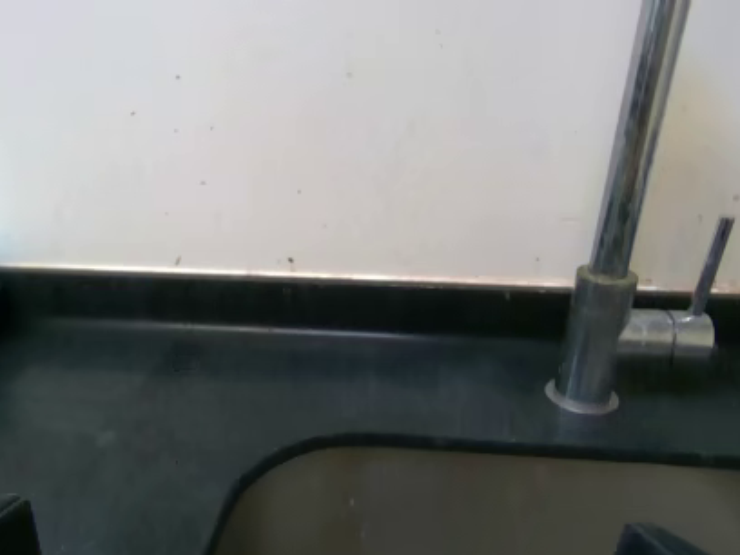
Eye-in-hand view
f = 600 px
Operator: Compared with the spot now at the image centre, does the faucet slip out of the picture earlier or later when the camera turns right?
Robot: later
Operator: Which way should the camera turn, right or left, for the faucet to still be visible after whatever is at the centre of the current view has left the frame?
Robot: right
